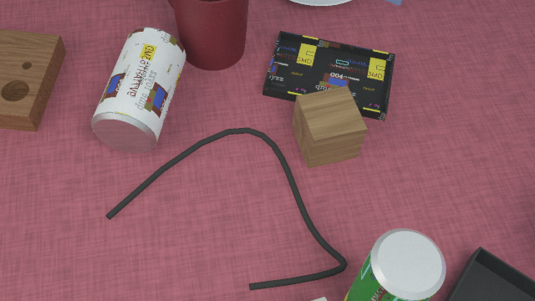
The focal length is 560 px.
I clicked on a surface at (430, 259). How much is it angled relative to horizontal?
0°
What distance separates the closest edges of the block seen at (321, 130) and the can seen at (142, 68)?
12.8cm
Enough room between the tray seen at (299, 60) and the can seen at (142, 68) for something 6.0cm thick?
yep
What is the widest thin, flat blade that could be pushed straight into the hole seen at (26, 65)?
1.0cm
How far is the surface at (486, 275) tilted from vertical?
90°
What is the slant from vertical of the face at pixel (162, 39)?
66°
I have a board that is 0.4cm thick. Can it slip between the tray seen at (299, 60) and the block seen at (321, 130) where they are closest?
yep
